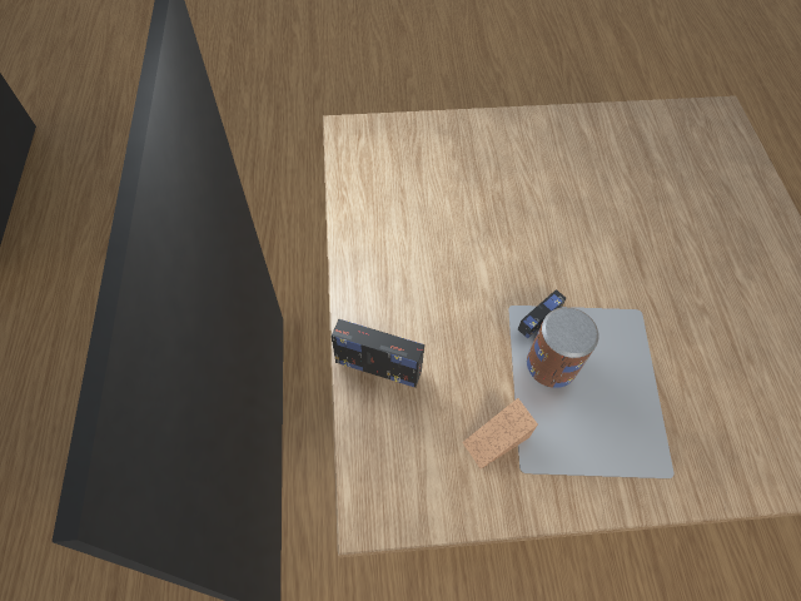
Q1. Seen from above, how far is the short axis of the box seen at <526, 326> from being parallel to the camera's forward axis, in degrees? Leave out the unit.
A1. 42

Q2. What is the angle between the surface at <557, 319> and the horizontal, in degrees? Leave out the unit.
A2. 1

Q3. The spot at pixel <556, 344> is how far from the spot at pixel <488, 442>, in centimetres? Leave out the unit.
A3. 16

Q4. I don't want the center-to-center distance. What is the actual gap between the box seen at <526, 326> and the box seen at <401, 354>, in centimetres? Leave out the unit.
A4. 16

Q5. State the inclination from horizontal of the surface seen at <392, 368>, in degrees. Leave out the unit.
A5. 90

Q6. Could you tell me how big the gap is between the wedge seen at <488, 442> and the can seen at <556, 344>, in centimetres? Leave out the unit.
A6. 6

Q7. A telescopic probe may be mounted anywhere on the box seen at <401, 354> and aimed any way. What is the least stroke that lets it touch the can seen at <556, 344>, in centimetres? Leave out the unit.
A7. 15

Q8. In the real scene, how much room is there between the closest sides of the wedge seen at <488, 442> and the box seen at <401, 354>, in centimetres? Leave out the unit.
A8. 10

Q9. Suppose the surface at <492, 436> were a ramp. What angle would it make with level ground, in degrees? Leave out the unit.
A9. 34

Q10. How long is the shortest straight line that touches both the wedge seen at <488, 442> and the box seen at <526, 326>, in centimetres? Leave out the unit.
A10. 12

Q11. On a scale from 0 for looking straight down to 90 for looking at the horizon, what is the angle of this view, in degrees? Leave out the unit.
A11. 30

